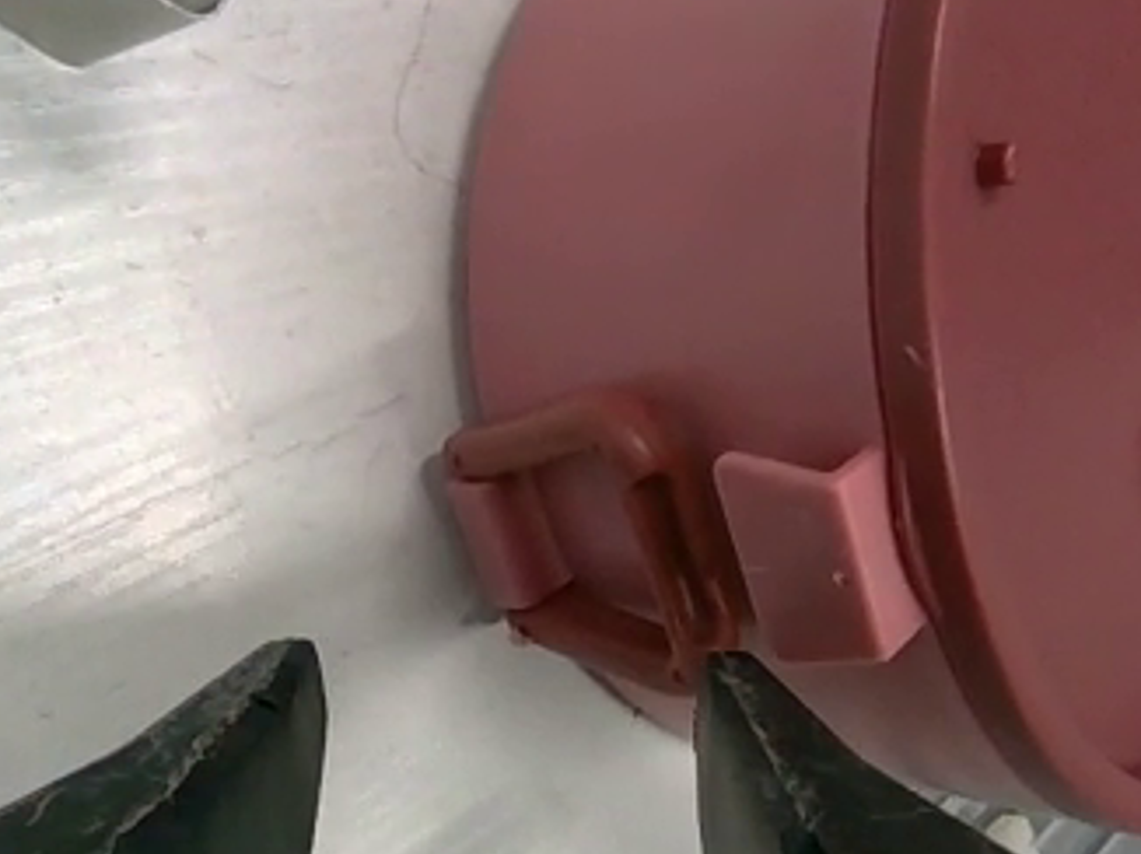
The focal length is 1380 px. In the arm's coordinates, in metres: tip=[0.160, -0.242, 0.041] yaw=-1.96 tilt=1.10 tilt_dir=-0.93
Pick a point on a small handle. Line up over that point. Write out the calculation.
Small handle: pixel (617, 425)
Spot straight below the gripper: (342, 657)
Gap right in the image ≈ 0.009 m
Gap up in the image ≈ 0.028 m
Image right, in the arm's axes = (cos(yaw), sin(yaw)) = (cos(-1.96), sin(-1.96)) = (-0.379, -0.925)
Image up, in the arm's axes = (-sin(yaw), cos(yaw)) = (0.925, -0.379)
Move = gap right · image right + gap up · image up = 0.009 · (-0.379, -0.925) + 0.028 · (0.925, -0.379) = (0.022, -0.019) m
Target = tip + move = (0.160, -0.242) + (0.022, -0.019) = (0.182, -0.261) m
Distance to move = √(0.022² + (-0.019)²) = 0.029 m
Already lined up (within 0.02 m)? 0.029 ≥ 0.02, so no
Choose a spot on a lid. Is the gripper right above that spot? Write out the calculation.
Lid: pixel (1135, 285)
Spot straight below the gripper: (342, 657)
Gap right in the image ≈ 0.080 m
Gap up in the image ≈ 0.048 m
Image right, in the arm's axes = (cos(yaw), sin(yaw)) = (cos(-1.96), sin(-1.96)) = (-0.379, -0.925)
Image up, in the arm's axes = (-sin(yaw), cos(yaw)) = (0.925, -0.379)
Move = gap right · image right + gap up · image up = 0.080 · (-0.379, -0.925) + 0.048 · (0.925, -0.379) = (0.014, -0.092) m
Target = tip + move = (0.160, -0.242) + (0.014, -0.092) = (0.174, -0.334) m
Distance to move = √(0.014² + (-0.092)²) = 0.093 m
Lined up (within 0.02 m)? 0.093 ≥ 0.02, so no
